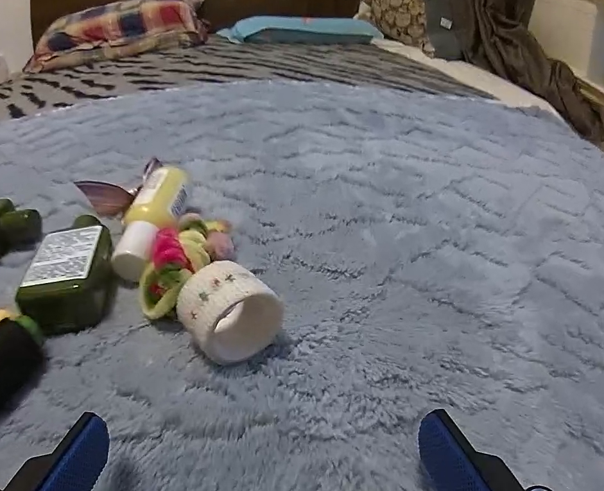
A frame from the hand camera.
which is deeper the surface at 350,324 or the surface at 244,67 The surface at 244,67
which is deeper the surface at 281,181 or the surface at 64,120 The surface at 64,120
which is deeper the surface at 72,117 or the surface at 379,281 The surface at 72,117
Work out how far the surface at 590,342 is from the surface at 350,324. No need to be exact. 0.14 m
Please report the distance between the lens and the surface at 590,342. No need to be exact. 0.17 m
